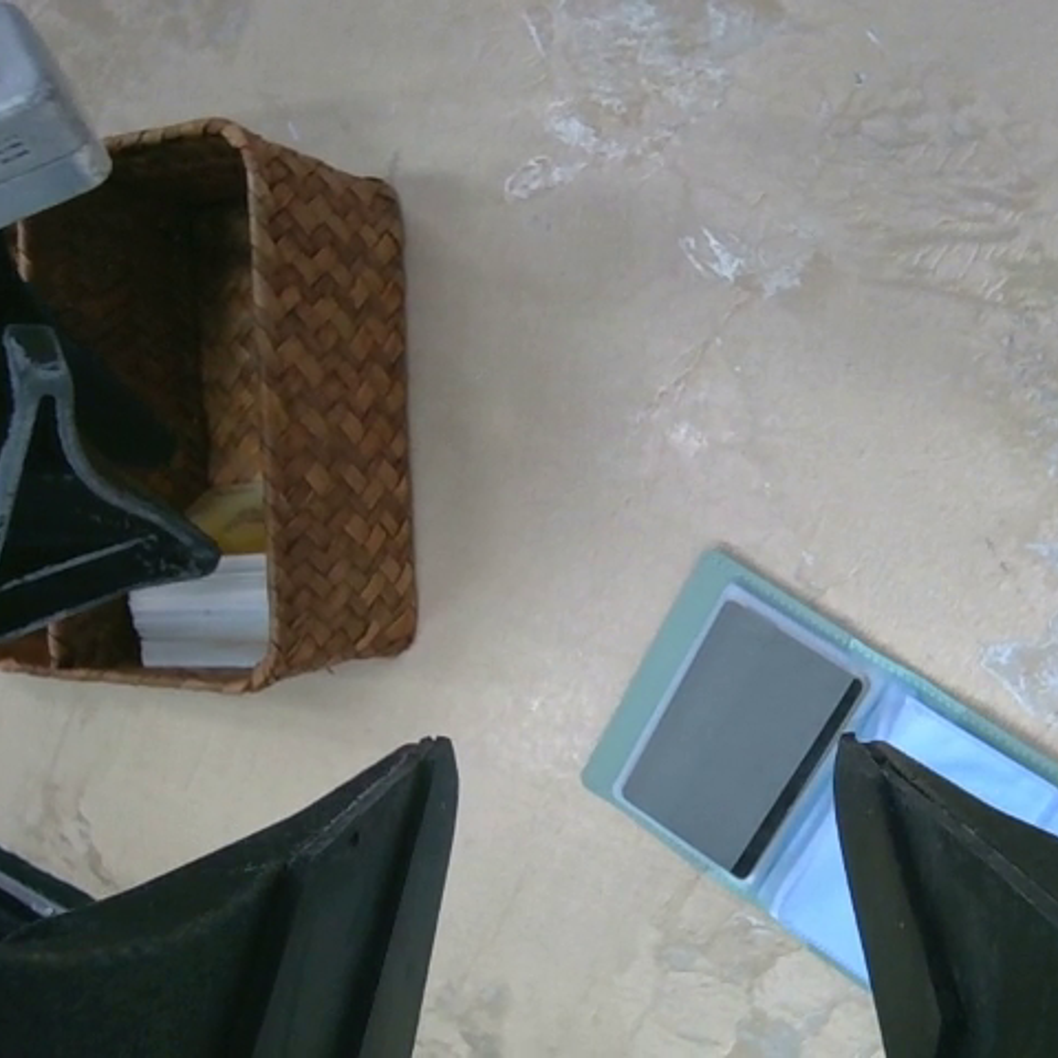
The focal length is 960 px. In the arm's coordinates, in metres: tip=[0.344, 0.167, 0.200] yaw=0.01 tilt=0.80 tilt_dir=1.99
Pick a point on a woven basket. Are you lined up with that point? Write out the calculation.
Woven basket: at (217, 270)
Where the gripper would land if lowered straight down: (859, 638)
Offset right in the picture: about -0.273 m
Offset up in the picture: about 0.150 m
Picture right, in the arm's axes = (cos(yaw), sin(yaw)) = (cos(0.01), sin(0.01)) = (1.000, 0.010)
Picture up, in the arm's axes = (-sin(yaw), cos(yaw)) = (-0.010, 1.000)
Move = offset right * picture right + offset up * picture up = -0.273 * (1.000, 0.010) + 0.150 * (-0.010, 1.000) = (-0.275, 0.147) m
New position = tip + move = (0.344, 0.167) + (-0.275, 0.147) = (0.069, 0.314) m
Distance to move = sqrt((-0.275)^2 + 0.147^2) = 0.312 m
Lined up (within 0.02 m)? 0.312 >= 0.02, so no
